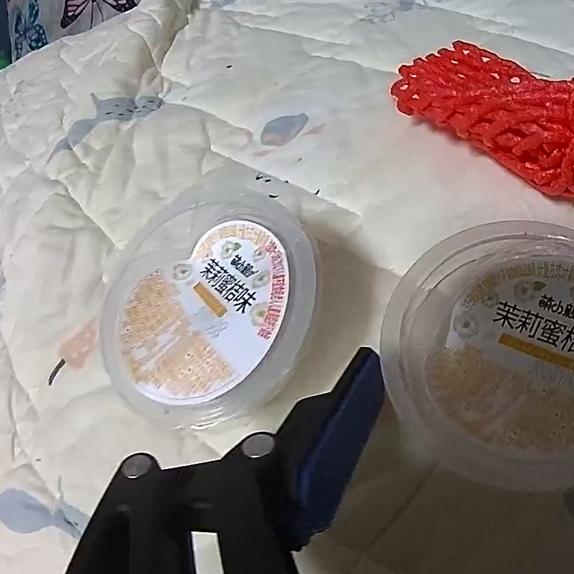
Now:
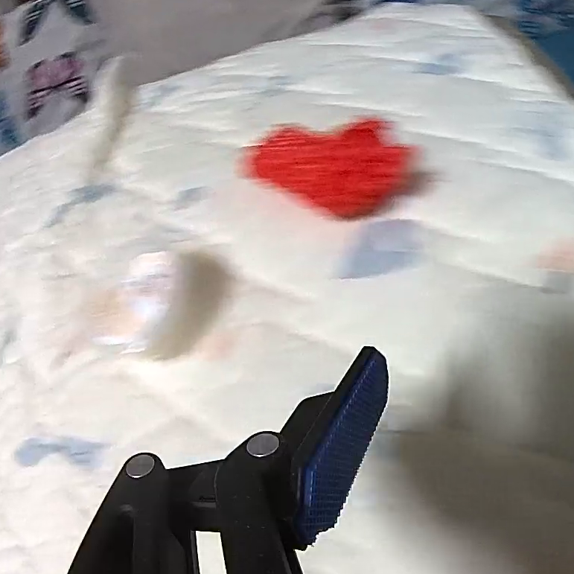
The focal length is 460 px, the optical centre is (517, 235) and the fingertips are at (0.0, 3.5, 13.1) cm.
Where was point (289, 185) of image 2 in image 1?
[483, 135]
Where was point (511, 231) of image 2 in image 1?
out of view
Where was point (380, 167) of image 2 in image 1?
out of view
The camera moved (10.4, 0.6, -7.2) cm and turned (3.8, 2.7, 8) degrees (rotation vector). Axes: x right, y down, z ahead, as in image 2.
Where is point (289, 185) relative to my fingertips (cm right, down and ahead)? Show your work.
Same point in image 1: (483, 135)
Lens distortion: too large to triangulate
Depth ≈ 22.1 cm
Right of the camera ≈ -12.0 cm
Down from the camera ≈ -2.7 cm
From the fingertips = (right, down, depth) − fingertips = (-12.0, -2.7, 22.1) − (0.0, 3.5, 13.1) = (-12.0, -6.2, 9.0) cm
Between the fingers? no
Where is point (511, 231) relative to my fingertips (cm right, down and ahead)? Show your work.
Same point in image 1: out of view, so can't triangulate
Depth ≈ 24.6 cm
Right of the camera = (x − centre x) × depth / focal length = (511 − 517) × 24.6 / 460 = -0.3 cm
Down from the camera = (y − centre y) × depth / focal length = (231 − 235) × 24.6 / 460 = -0.2 cm
From the fingertips = (right, down, depth) − fingertips = (-0.3, -0.2, 24.6) − (0.0, 3.5, 13.1) = (-0.3, -3.7, 11.5) cm
Between the fingers? no
